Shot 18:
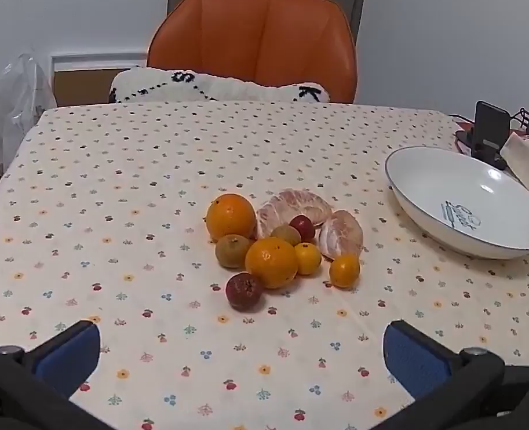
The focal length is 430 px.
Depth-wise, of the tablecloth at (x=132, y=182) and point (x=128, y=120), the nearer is the tablecloth at (x=132, y=182).
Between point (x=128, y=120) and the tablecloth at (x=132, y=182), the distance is 0.172m.
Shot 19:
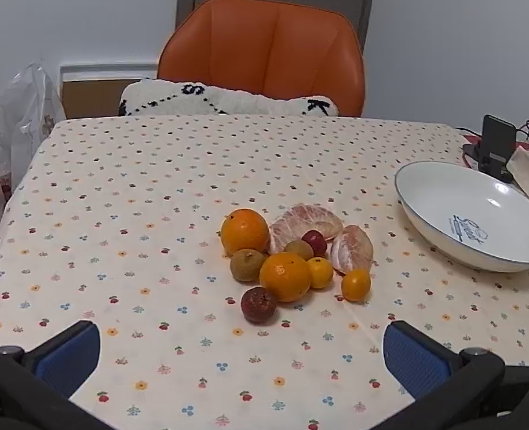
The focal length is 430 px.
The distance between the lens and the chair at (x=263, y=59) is 0.992m.
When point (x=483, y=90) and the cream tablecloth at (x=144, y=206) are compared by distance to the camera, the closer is the cream tablecloth at (x=144, y=206).
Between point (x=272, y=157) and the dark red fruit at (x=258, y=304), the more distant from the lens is point (x=272, y=157).
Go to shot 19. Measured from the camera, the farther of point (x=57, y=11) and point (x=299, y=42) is point (x=57, y=11).
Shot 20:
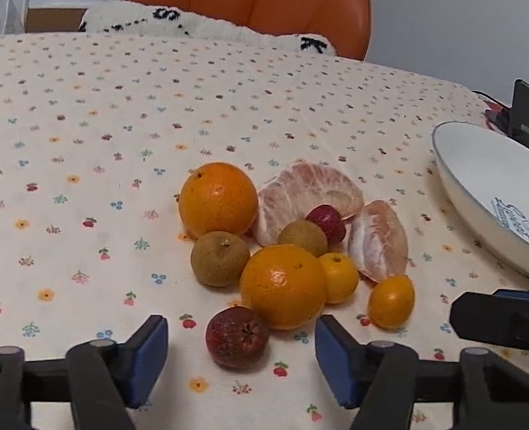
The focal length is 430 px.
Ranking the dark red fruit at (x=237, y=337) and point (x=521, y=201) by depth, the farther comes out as point (x=521, y=201).
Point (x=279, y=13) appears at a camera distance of 0.805m.
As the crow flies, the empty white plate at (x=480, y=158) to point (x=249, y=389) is 0.327m.
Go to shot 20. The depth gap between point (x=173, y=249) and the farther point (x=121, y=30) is 0.472m.
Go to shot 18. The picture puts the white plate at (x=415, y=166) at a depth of 0.499m.
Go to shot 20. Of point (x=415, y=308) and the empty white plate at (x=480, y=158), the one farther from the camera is the empty white plate at (x=480, y=158).
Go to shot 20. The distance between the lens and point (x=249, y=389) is 0.170m.
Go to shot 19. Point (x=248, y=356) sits 0.286m from the camera.
